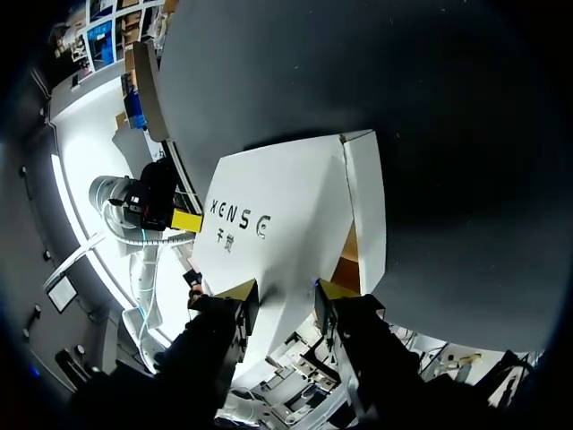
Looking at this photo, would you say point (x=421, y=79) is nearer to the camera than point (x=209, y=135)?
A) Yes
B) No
A)
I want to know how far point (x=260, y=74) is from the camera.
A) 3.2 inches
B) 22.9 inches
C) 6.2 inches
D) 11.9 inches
C)
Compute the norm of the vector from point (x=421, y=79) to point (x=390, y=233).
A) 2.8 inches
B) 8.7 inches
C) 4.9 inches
C)
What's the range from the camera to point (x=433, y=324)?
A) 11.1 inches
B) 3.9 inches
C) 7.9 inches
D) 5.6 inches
D)
